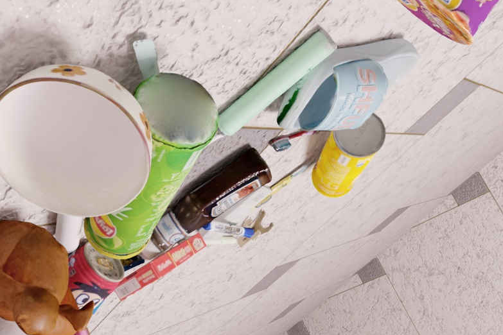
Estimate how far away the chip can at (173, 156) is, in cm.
53.3
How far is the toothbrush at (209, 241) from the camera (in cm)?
96.8
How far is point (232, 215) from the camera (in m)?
0.887
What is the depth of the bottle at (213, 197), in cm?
76.3
